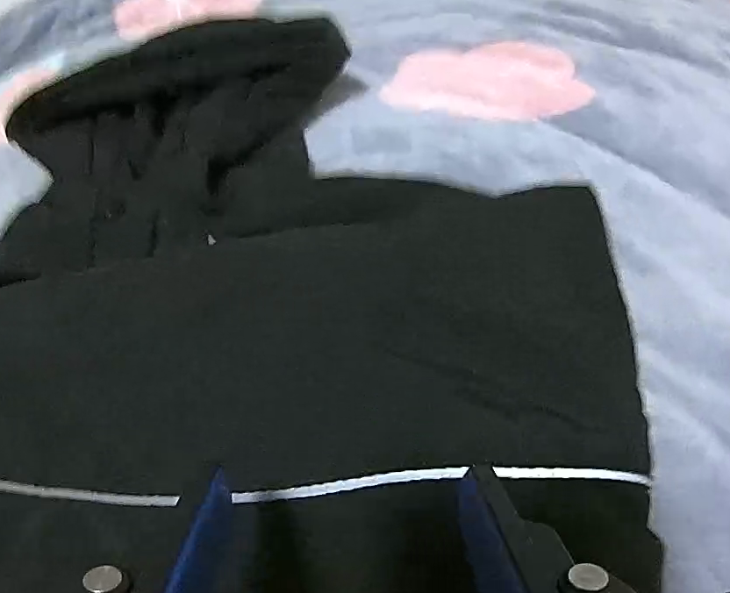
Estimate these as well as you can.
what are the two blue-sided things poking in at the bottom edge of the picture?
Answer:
the gripper's fingers
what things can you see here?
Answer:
a black hooded garment, a blue-grey blanket with pink patches, and gripper fingers
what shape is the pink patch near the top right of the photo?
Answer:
it's a rounded, puffy blob, kind of like a cloud.
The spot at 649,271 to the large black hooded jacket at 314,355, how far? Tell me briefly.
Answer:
17.7 cm or so.
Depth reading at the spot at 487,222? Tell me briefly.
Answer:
Roughly 24.0 cm from the viewpoint.
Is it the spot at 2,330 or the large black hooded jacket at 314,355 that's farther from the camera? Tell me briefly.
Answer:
The spot at 2,330 is deeper.
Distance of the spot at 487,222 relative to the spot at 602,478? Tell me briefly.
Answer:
Roughly 12.6 cm.
